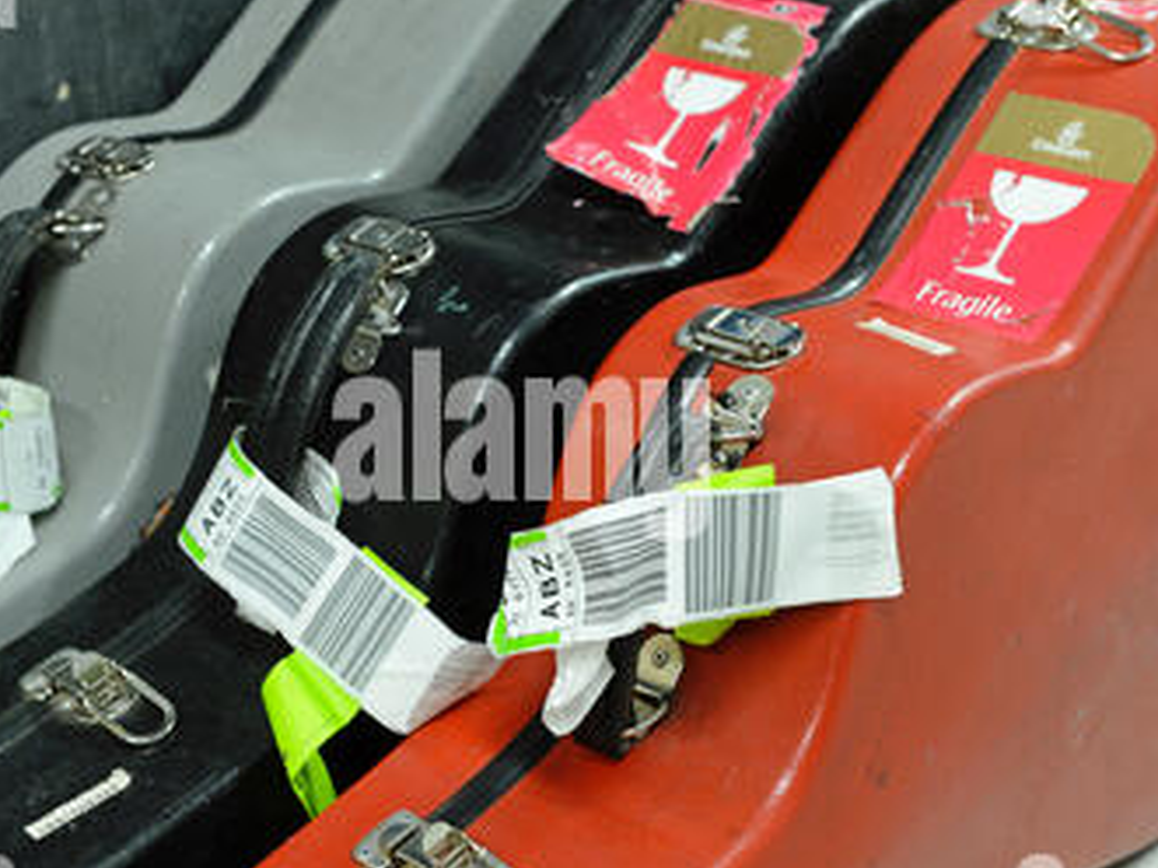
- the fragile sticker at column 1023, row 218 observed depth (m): 1.31
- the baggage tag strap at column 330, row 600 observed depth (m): 1.29
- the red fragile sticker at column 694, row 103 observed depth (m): 1.42
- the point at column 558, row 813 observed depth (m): 1.20
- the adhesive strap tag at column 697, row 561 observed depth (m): 1.18
